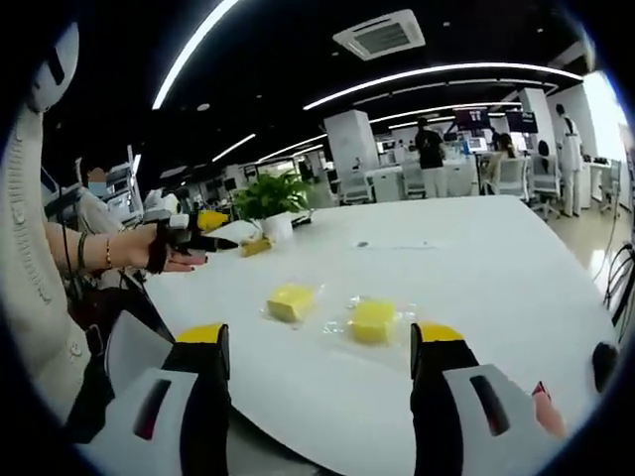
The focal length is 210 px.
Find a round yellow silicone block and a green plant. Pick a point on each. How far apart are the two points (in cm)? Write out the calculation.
Round yellow silicone block: at (373, 316), depth ~ 31.4 cm
Green plant: at (272, 195), depth ~ 89.9 cm
Difference in the image plane ~ 42.4 cm
Depth difference = 89.9 - 31.4 = 58.5 cm
Distance = sqrt(difference in the image plane**2 + depth difference**2) = sqrt(42.4**2 + 58.5**2) = 72.2 cm
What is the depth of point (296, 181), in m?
0.958
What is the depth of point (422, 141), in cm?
240.8
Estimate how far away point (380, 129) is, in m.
5.912
